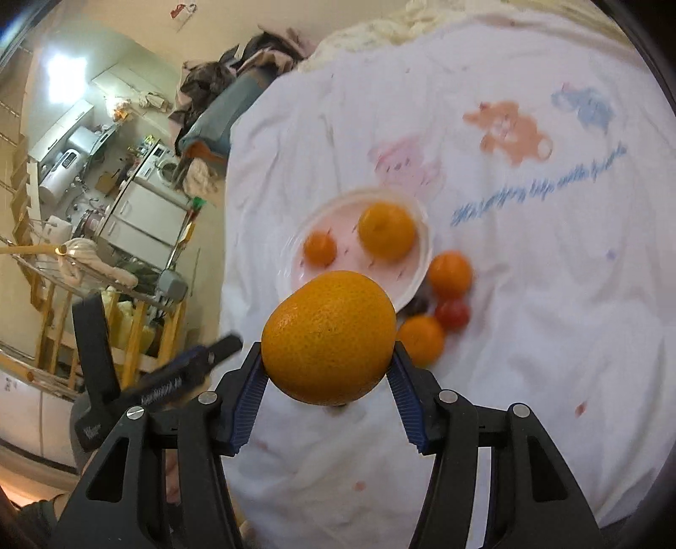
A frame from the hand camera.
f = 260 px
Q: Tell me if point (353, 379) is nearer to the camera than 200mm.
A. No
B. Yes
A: B
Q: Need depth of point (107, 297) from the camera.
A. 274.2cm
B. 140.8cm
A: B
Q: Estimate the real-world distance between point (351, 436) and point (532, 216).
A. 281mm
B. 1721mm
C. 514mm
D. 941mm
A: A
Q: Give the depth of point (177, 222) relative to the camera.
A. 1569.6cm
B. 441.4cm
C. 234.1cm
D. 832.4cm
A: C
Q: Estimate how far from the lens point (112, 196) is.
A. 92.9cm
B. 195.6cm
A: B
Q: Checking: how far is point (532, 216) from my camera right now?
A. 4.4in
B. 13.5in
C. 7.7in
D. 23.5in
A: C
